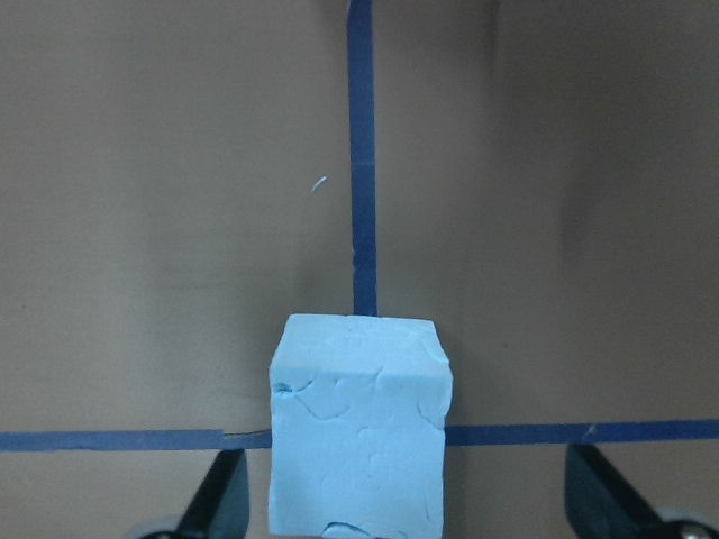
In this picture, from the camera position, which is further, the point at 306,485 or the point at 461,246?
the point at 461,246

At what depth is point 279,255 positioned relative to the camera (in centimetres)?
21.7

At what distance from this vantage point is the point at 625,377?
0.23 m

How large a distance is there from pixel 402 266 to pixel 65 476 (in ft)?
0.60

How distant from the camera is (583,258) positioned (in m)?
0.22

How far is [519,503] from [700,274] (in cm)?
12.9

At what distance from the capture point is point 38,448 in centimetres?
23.5

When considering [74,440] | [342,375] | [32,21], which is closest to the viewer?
[342,375]

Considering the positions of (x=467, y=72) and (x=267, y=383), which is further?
(x=267, y=383)

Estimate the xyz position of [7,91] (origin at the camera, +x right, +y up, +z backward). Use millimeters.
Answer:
(-138, 70, -202)

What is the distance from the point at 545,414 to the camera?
23.2 centimetres

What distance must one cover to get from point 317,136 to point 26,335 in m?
0.15

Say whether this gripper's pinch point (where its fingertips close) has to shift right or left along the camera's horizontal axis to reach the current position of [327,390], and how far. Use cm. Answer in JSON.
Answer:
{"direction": "left", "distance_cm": 2.4}

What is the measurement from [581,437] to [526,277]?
80mm

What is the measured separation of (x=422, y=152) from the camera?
0.21 metres

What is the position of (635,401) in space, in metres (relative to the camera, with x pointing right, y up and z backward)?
(0.121, -0.058, -0.231)

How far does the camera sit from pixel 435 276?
21.9 cm

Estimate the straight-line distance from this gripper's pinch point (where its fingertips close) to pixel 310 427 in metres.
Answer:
0.03

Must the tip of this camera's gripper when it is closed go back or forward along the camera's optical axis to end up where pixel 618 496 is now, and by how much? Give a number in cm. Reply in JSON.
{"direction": "back", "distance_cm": 4.5}

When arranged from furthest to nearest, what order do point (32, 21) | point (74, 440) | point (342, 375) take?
point (74, 440) > point (32, 21) > point (342, 375)

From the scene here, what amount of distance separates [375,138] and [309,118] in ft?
0.09

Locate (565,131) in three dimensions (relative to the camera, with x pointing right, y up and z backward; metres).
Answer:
(0.080, 0.055, -0.206)

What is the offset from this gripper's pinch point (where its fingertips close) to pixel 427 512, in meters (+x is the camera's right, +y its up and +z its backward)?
(0.009, -0.022, -0.012)

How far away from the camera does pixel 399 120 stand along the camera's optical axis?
0.673 feet

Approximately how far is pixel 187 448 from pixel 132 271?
0.08 meters

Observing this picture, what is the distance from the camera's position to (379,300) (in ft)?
0.72
